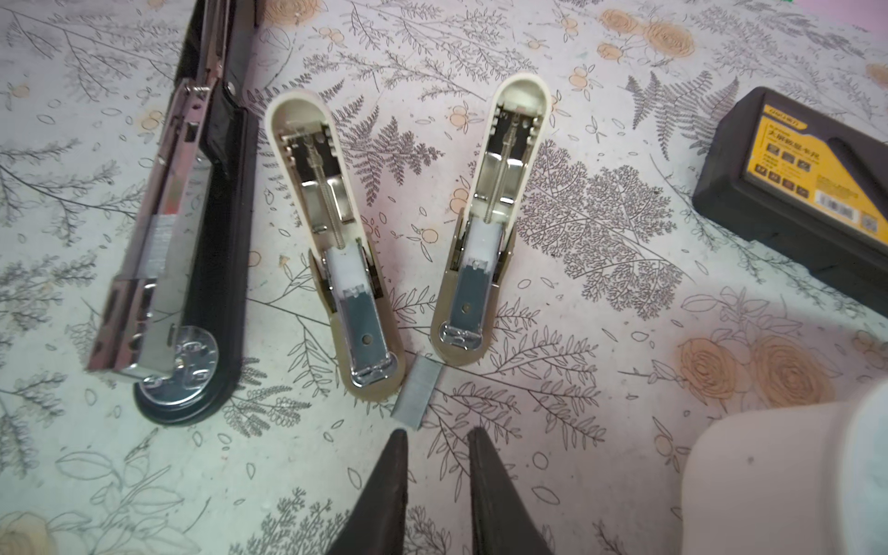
Q1. In this frame rotated by 180 degrees, is the grey staple strip to the right or left of the long black stapler at (168, 343)?
A1. Left.

Q2. If objects were handed over in order from the top of the image to the bottom, which of the beige stapler at (300, 128) or the long black stapler at (168, 343) would be handed over first?
A2. The beige stapler.

Q3. Suppose the beige stapler at (300, 128) gets flicked horizontally so it leaves the picture as soon as possible. Does it go left or right?
A3. Left.

Q4. If the grey staple strip had been mistakenly moved to exactly where the long black stapler at (168, 343) is, which way would it need to go back in the image, right or left?
A4. Right.

